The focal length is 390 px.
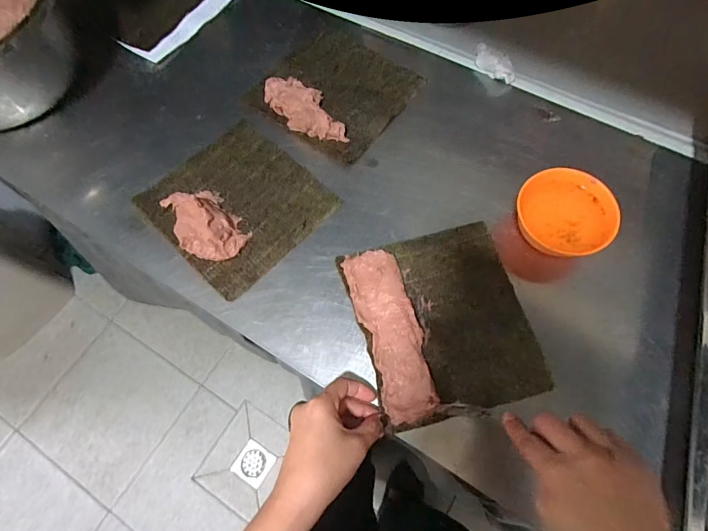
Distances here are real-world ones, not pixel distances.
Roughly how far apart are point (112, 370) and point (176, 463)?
14.05 inches

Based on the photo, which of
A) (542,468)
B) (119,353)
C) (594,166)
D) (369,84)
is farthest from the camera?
(119,353)

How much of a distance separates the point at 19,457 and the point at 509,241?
1.478m

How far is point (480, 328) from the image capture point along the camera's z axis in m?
0.432

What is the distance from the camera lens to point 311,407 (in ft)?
1.141

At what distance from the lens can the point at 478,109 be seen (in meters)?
0.544

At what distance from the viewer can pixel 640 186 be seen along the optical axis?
0.491 meters

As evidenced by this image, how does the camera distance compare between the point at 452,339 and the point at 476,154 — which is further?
the point at 476,154

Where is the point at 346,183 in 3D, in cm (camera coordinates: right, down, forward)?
(-1.0, -10.6, 50.7)

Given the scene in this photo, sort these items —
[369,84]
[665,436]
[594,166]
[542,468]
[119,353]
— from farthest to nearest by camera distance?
1. [119,353]
2. [369,84]
3. [594,166]
4. [665,436]
5. [542,468]

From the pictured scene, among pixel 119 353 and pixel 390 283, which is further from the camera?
pixel 119 353

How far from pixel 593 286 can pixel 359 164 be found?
0.316 metres

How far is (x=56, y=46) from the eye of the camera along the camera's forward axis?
525mm

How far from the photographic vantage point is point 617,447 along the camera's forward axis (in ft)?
0.897

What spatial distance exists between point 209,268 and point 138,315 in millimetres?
998

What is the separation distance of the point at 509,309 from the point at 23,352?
5.059ft

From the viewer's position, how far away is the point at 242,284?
1.512 feet

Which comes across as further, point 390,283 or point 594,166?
point 594,166

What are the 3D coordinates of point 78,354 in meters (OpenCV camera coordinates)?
(-0.883, 0.285, 1.261)

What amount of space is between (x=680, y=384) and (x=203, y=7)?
80.6 cm

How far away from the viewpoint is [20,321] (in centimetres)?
133.3

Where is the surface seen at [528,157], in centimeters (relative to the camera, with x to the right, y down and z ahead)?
(23.0, -14.2, 51.8)

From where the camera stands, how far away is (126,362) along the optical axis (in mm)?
1247
